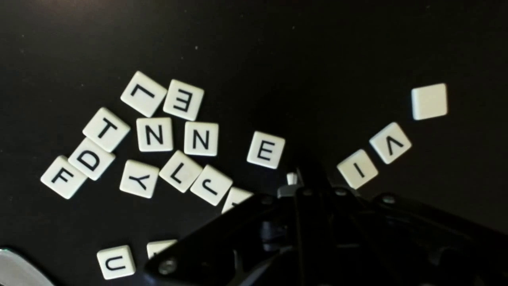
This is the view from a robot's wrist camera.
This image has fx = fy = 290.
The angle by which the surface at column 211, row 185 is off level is 1 degree.
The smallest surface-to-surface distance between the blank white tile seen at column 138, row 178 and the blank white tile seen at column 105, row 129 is 0.01 m.
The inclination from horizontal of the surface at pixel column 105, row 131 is 2 degrees.
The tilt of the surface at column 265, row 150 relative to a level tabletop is 0 degrees.
